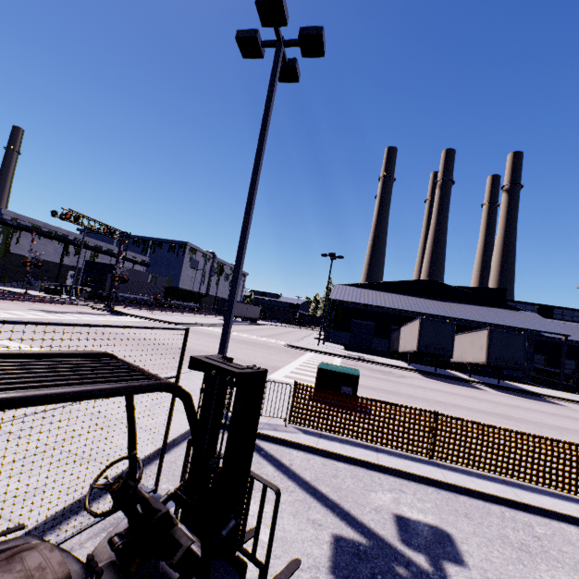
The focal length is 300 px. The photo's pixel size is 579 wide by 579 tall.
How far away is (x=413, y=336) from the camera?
24.9 meters

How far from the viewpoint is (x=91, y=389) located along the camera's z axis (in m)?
1.33

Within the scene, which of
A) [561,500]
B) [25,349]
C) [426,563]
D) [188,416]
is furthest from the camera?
[25,349]

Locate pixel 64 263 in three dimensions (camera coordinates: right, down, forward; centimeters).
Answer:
(-3925, -453, 5164)

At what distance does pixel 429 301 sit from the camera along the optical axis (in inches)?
1435

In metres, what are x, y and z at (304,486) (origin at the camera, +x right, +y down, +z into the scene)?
(0.25, 3.23, 4.82)

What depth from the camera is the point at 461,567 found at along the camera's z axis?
3.63 metres

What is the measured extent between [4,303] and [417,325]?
32.9 metres

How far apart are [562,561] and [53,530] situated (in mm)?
6471

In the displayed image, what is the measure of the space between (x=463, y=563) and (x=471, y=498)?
2.03 meters

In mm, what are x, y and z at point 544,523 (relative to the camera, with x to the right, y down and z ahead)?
(4262, 3927, 4919)

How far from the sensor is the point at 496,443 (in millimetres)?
6193

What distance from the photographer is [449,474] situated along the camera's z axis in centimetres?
582

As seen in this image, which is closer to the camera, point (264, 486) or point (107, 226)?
point (264, 486)

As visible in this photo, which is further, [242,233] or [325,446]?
[242,233]

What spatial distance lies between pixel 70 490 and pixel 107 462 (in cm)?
70

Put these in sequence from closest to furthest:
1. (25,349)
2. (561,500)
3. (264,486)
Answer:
1. (264,486)
2. (561,500)
3. (25,349)

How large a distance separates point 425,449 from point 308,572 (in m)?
4.31

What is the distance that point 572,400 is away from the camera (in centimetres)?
2232

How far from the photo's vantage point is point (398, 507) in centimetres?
468

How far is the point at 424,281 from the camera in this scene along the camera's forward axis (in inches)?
1520

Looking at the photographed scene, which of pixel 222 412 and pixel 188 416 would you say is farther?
pixel 222 412

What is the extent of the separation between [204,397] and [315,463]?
4.06 meters
